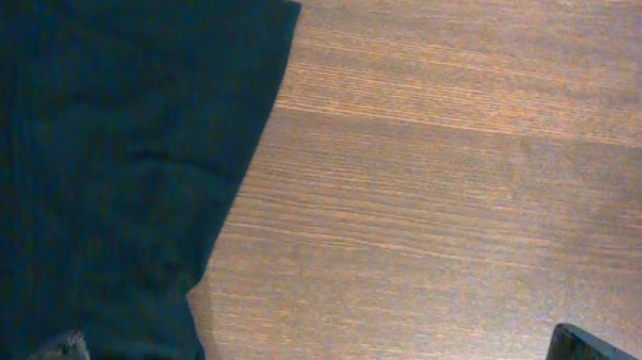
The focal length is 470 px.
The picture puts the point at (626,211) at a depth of 38 centimetres.
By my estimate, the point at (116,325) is 35 centimetres from the camera.
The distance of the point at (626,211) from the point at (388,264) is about 20 centimetres.
